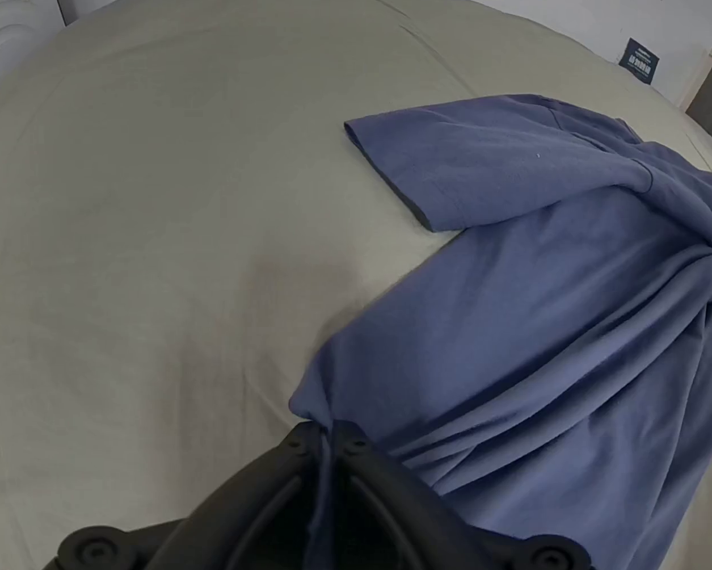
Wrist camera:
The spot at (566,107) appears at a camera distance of 241 mm.
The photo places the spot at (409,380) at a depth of 121 mm.
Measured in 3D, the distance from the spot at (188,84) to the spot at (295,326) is 234 mm.
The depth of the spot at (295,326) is 128 mm.
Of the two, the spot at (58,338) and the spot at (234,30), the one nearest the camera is the spot at (58,338).
